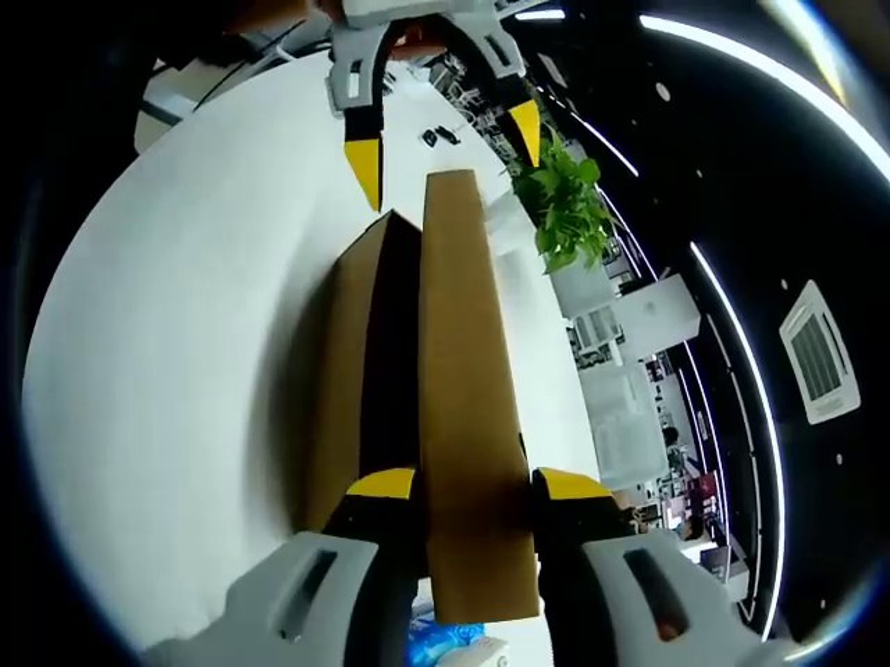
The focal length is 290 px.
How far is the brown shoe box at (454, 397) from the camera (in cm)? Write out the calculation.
Actual size: about 3.9 cm
Opposite edges: (419, 400), (515, 393)
Apparent size = sqrt((515 - 419)^2 + (400 - 393)^2) = 96 px
Distance from the camera = focal length * actual size / apparent size = 290 * 3.9 / 96 = 11.8 cm
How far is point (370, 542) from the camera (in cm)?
6.0
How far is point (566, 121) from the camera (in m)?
4.332
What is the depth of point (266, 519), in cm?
14.3
